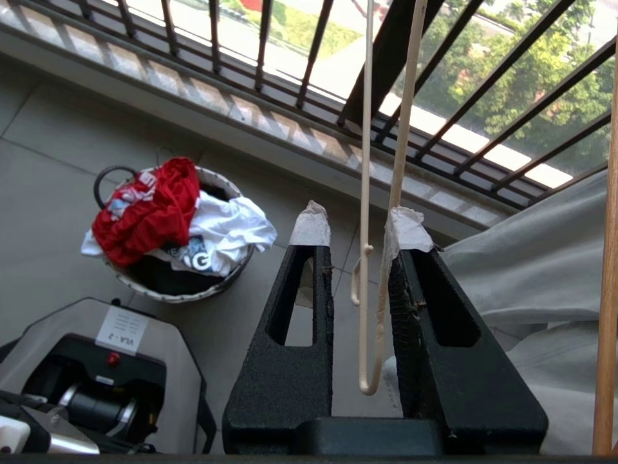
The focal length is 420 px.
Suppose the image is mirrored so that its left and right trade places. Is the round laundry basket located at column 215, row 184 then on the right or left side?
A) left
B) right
B)
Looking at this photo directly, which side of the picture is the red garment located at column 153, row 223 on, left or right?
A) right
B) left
B)
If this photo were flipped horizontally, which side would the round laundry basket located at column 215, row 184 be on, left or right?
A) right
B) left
A)
